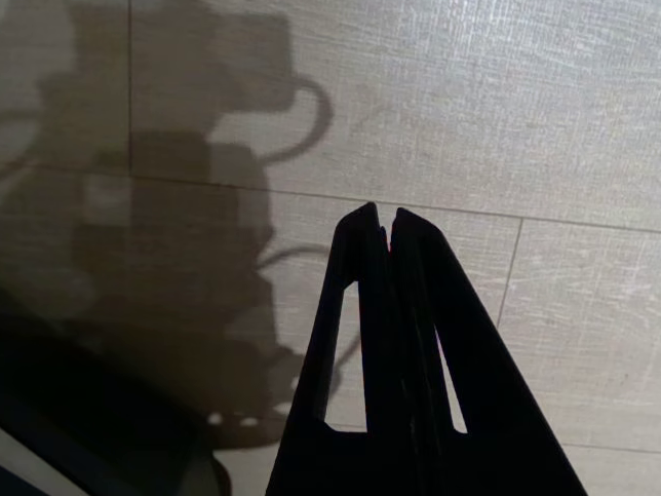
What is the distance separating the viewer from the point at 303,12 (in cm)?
43.8

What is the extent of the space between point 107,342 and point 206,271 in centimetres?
10.7

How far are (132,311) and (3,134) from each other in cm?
16.0

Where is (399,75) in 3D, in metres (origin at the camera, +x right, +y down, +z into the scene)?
(0.047, -0.117, 0.452)

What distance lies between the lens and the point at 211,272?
0.510 metres

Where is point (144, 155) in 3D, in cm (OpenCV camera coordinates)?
(-13.3, -6.6, 47.7)

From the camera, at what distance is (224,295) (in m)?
0.518

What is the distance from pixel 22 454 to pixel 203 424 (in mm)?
250

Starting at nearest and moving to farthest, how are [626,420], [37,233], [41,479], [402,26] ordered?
[41,479] → [402,26] → [37,233] → [626,420]

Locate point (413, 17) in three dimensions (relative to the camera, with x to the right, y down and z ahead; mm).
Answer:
(55, -152, 438)

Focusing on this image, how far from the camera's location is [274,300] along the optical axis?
518 mm

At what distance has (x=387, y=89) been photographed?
0.456 metres

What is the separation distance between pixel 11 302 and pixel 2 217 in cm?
7.2

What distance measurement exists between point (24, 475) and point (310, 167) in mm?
267

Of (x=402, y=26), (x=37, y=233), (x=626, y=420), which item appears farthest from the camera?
(x=626, y=420)

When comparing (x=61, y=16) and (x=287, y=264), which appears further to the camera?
(x=287, y=264)

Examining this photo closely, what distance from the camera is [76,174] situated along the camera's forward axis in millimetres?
483

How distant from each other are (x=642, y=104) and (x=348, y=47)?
0.206m

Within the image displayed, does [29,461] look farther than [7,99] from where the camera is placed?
No

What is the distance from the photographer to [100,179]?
485 mm

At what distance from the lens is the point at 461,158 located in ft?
1.549

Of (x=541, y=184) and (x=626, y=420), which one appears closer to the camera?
(x=541, y=184)

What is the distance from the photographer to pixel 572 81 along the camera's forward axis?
0.450 m
